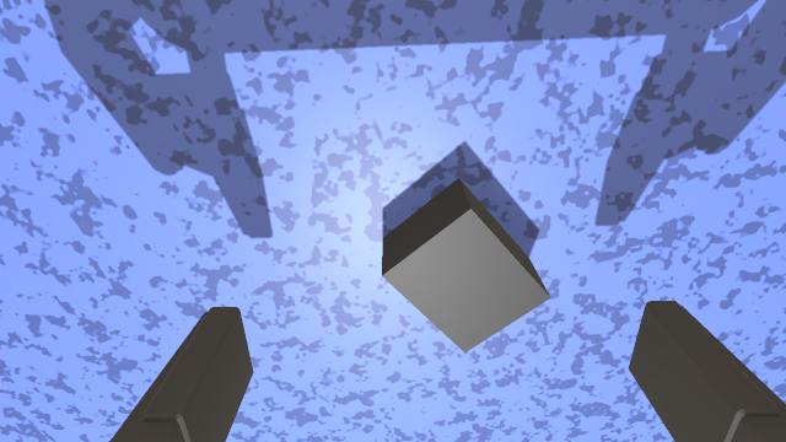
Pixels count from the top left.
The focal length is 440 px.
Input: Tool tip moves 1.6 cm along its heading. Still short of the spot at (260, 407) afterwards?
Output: yep
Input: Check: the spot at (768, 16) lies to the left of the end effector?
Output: nope
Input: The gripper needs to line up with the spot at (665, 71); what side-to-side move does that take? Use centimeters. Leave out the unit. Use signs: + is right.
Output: 6.0
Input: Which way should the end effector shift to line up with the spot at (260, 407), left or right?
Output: left
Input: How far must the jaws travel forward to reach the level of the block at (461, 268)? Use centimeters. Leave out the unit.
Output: 1.8
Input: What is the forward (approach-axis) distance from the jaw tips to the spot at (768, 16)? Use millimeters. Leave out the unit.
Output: 39
